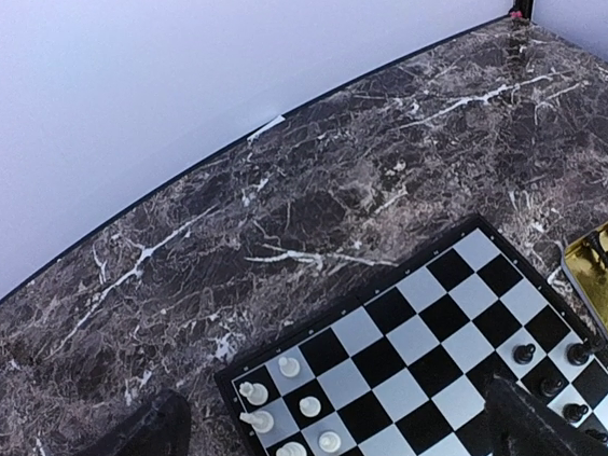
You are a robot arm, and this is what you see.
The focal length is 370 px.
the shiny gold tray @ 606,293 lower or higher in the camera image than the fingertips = higher
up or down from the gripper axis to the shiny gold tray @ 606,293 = down
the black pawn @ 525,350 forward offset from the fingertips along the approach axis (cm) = 12
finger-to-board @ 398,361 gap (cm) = 19
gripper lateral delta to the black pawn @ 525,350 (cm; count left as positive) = -15
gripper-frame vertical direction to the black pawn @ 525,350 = down
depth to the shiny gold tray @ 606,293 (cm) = 27
